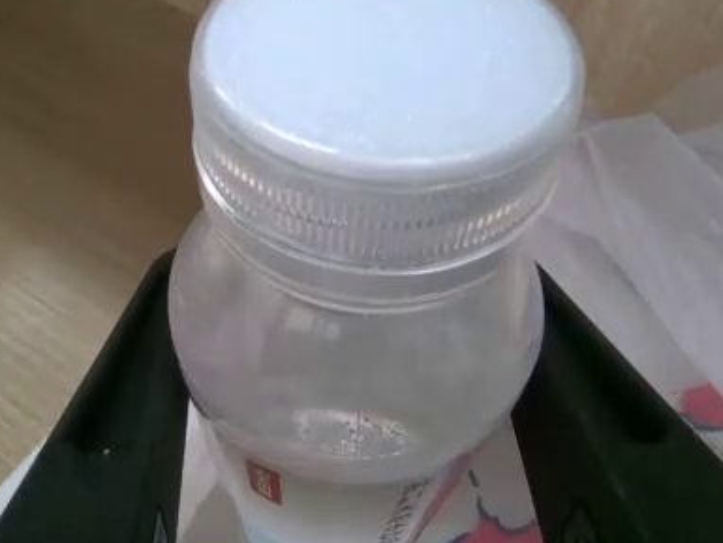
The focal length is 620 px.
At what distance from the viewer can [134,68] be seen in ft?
1.26

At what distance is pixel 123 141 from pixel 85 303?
11.0 centimetres

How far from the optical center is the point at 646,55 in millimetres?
291

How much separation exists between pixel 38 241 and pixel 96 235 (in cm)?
3.1

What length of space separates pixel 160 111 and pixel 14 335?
0.526 ft

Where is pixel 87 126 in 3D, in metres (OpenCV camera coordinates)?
(-0.163, -0.087, 0.353)

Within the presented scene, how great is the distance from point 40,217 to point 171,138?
0.284ft

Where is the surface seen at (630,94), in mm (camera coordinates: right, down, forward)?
(125, -83, 310)

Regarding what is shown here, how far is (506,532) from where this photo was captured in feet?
0.76

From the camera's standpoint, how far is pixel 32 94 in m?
0.37

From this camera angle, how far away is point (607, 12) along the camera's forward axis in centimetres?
28.5

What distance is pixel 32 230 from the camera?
30.8cm

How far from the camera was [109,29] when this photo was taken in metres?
0.41

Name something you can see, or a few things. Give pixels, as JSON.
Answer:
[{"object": "white screw cap", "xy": [387, 81]}]

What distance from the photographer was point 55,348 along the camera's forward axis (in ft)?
0.89
